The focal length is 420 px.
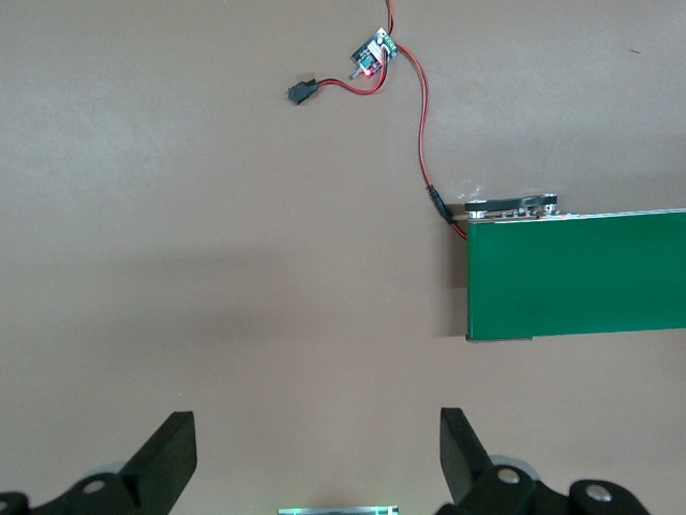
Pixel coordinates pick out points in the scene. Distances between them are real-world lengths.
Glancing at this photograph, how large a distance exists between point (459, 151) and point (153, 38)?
0.416 m

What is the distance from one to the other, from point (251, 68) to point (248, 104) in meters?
0.045

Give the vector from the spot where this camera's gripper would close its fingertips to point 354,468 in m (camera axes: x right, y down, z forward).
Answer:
(0.023, 0.260, 0.483)

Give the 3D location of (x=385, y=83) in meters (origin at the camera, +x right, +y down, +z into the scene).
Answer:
(0.050, -0.228, 0.528)

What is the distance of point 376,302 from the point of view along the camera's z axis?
59.1 centimetres

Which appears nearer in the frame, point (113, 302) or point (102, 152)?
point (102, 152)

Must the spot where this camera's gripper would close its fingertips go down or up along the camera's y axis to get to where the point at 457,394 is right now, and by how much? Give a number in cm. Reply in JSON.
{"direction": "down", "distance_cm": 13.5}

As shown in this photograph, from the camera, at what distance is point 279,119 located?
1.771ft

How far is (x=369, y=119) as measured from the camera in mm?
539

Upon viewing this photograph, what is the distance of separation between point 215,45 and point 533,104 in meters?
0.412

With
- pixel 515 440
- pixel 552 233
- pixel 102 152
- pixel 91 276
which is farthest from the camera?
pixel 515 440

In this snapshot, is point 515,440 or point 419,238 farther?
point 515,440

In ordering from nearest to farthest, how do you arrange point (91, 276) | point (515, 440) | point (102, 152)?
point (102, 152), point (91, 276), point (515, 440)

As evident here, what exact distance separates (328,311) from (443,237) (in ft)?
0.627

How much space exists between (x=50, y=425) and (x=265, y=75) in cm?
61.4

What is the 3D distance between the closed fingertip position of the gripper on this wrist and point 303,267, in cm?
42.4

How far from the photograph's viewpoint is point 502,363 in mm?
608

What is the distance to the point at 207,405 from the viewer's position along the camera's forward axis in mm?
627

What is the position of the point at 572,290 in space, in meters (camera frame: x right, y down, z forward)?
(0.280, 0.035, 0.510)

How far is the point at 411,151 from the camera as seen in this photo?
21.52 inches

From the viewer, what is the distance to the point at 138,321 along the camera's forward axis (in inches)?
23.63

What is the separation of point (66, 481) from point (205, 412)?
0.852 ft

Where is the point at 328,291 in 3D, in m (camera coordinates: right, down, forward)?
(-0.025, 0.041, 0.589)

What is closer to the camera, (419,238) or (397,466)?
(419,238)

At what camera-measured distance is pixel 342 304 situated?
59.2 cm

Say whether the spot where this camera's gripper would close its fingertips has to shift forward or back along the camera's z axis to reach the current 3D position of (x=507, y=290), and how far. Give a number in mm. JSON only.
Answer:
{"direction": "forward", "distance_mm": 349}

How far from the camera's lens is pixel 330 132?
0.543 meters
